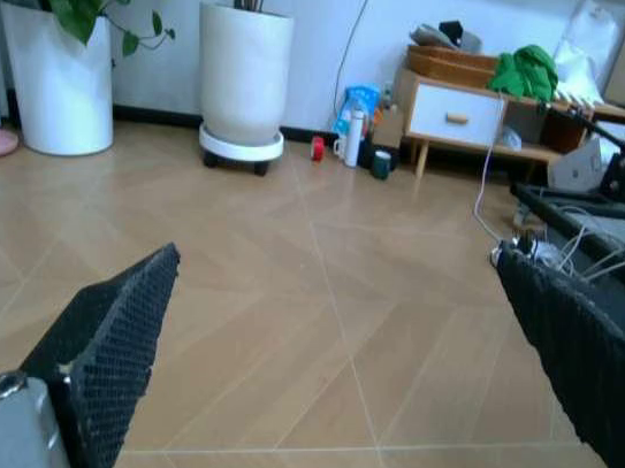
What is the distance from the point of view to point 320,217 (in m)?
1.478

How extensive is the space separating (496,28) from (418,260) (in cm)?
138.6

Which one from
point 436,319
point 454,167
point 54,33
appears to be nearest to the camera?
point 436,319

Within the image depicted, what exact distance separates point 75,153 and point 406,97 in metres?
1.572

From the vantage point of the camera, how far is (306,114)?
2149 millimetres

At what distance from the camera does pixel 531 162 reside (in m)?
2.330

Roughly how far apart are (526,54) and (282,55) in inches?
52.37

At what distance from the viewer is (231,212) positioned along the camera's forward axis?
1385 millimetres

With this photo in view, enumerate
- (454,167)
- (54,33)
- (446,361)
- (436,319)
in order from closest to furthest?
(446,361) < (436,319) < (54,33) < (454,167)

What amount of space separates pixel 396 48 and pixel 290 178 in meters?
0.879

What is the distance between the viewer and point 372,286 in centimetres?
116.6

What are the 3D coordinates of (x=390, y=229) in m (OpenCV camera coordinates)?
(0.309, -0.013, 1.500)

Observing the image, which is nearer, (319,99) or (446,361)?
(446,361)

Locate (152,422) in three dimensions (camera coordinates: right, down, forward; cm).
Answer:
(-30.0, 26.6, 67.9)

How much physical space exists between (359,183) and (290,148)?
1.470 ft

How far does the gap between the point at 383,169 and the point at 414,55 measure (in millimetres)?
492

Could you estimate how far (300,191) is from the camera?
1635mm

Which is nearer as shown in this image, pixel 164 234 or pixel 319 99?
pixel 164 234

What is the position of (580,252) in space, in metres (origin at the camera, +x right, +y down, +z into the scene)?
(0.946, 0.050, 1.348)

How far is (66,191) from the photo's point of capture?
1293mm

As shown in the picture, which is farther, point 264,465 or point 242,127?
point 242,127

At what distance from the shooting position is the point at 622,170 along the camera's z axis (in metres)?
1.688

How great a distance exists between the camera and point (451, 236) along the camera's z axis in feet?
5.125
